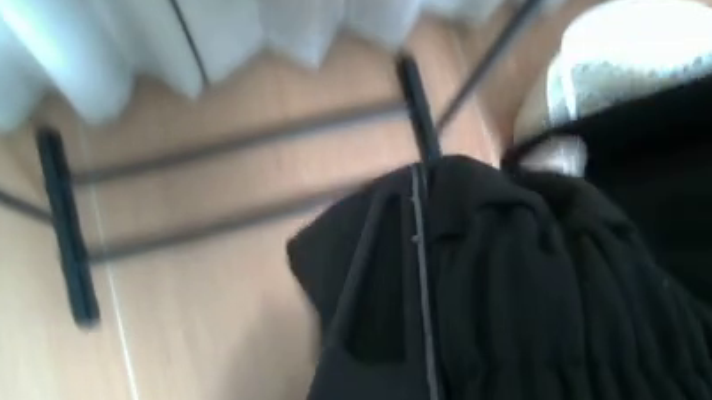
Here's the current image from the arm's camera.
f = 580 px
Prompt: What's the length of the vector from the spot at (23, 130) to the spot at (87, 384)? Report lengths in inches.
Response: 21.0

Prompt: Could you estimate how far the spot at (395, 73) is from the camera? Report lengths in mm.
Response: 1333

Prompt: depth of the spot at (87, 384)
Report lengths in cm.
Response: 112.6

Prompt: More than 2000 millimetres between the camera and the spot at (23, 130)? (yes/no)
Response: no

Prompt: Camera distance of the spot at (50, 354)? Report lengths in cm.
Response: 113.4

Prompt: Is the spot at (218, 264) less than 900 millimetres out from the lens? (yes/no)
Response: no

